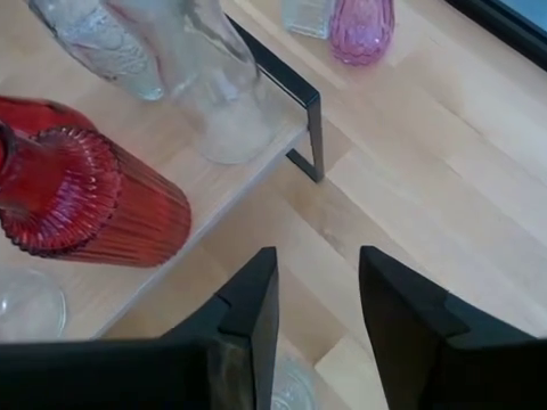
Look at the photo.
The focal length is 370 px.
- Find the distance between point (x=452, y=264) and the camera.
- 35.1 centimeters.
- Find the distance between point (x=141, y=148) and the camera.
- 26.0 centimeters.
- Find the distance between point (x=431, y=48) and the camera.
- 40.2 centimeters.
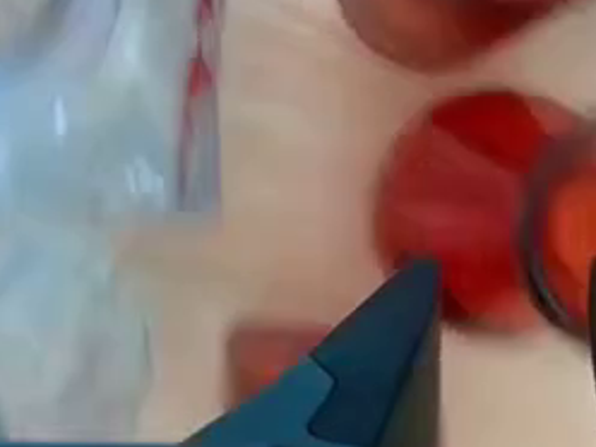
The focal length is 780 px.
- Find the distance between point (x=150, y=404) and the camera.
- 22.4 centimeters.
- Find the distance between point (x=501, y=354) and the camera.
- 23.0 centimeters.
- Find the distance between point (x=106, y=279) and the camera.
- 22.3 centimeters.
